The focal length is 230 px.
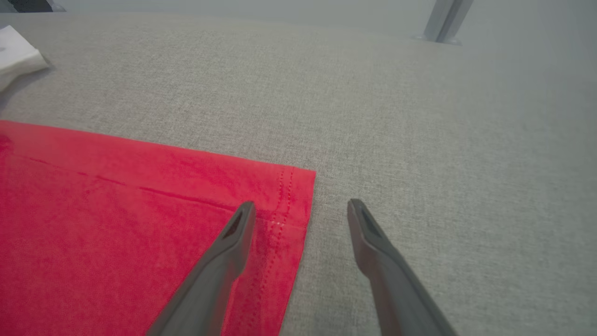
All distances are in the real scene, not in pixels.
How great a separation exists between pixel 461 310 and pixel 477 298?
0.011 m

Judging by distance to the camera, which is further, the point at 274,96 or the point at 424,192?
the point at 274,96

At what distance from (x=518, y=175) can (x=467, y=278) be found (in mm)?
88

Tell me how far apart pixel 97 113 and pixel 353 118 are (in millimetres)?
204

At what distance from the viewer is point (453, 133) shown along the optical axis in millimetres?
167

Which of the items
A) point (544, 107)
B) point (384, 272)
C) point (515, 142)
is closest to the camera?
point (384, 272)

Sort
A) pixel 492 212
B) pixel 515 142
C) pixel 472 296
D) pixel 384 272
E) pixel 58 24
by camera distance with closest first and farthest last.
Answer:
pixel 384 272 → pixel 472 296 → pixel 492 212 → pixel 515 142 → pixel 58 24

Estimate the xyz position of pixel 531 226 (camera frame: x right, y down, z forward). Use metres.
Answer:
(0.137, 0.023, 0.130)

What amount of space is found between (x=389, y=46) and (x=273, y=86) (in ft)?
0.473

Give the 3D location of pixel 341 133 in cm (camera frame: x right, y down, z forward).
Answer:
(3.1, -3.8, 16.5)

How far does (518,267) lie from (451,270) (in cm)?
3.8

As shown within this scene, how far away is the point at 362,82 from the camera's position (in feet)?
0.661

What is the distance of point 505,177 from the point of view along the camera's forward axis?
14.7cm

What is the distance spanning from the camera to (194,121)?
6.79 inches

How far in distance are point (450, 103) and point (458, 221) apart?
111mm

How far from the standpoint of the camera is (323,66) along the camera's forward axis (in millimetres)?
216

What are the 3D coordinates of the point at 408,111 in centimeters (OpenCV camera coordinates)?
(8.7, -5.9, 18.0)

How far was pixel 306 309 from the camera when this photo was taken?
10.7 cm

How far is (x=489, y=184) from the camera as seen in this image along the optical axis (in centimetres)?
14.4

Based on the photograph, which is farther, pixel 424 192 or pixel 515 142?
pixel 515 142

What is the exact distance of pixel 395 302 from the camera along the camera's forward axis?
0.202 feet

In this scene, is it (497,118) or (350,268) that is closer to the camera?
(350,268)

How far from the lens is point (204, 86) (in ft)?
0.646
